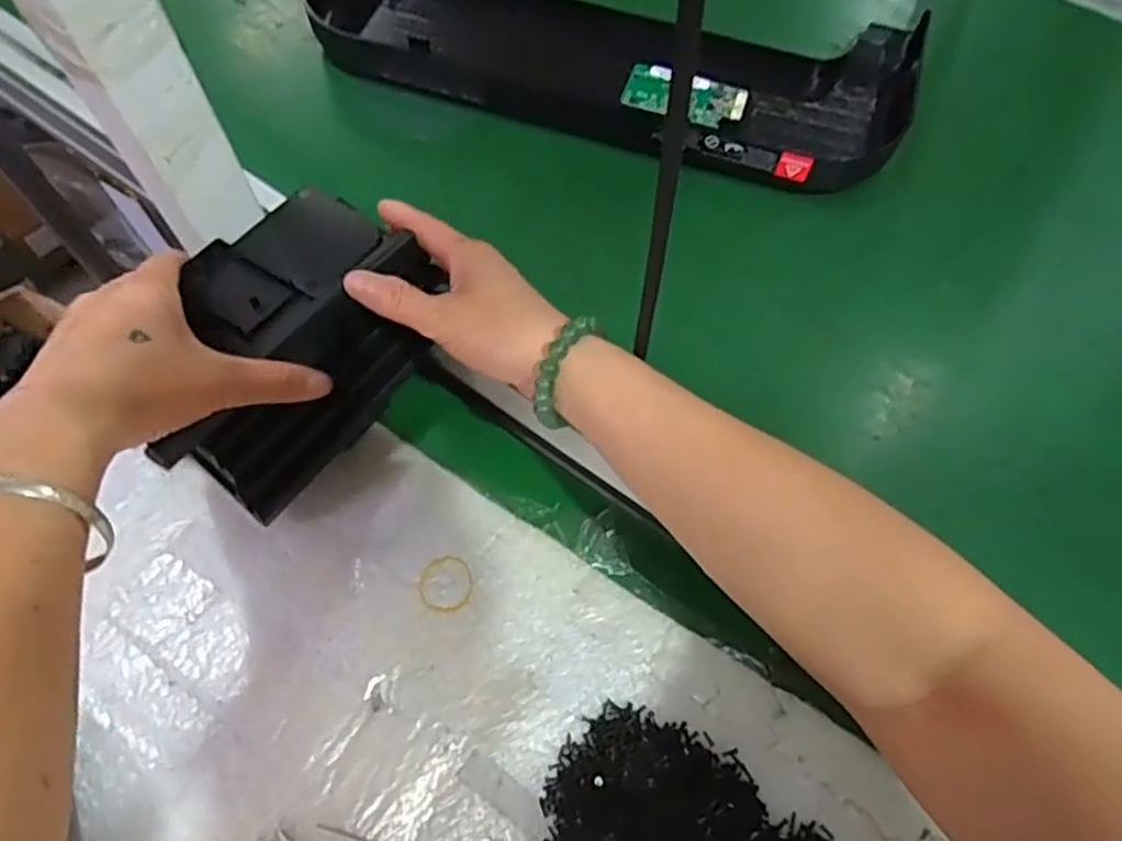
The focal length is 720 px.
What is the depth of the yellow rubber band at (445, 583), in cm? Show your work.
Edge pixels: (445, 555), (445, 612)
Real size ≈ 3.2 cm
Apparent size = 612 − 555 = 57 px
Distance = focal length × real size ÷ apparent size = 720 × 3.2 ÷ 57 = 40.4 cm
